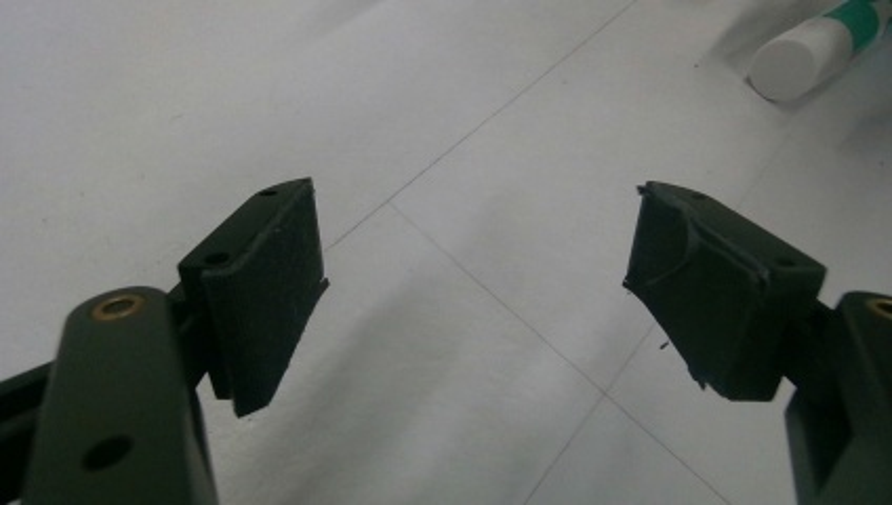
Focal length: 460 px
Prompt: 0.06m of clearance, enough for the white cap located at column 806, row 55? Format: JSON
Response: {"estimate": true}

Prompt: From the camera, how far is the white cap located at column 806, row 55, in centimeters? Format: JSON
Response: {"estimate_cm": 17.7}

